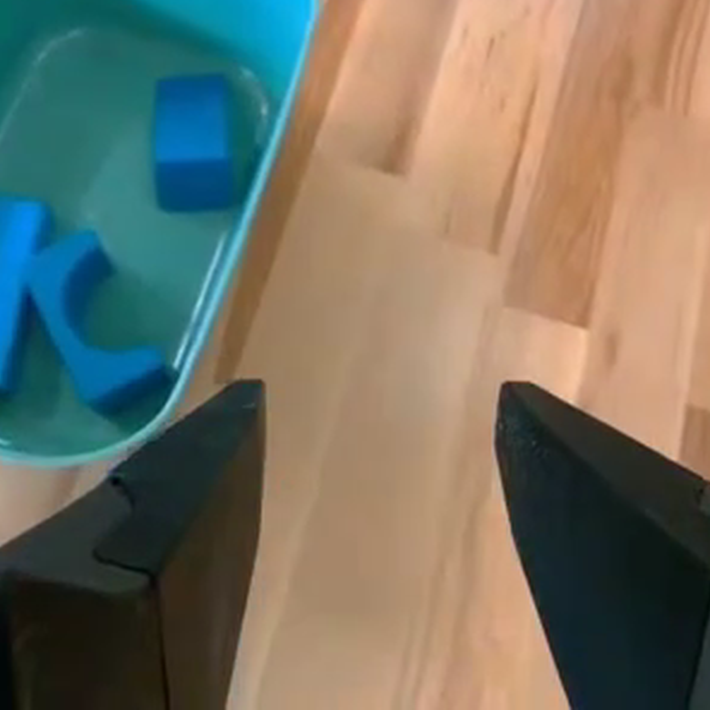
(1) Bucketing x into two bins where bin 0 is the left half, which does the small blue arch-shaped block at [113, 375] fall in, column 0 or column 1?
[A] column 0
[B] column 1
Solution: A
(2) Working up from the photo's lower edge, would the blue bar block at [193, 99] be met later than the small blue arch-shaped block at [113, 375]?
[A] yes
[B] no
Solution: A
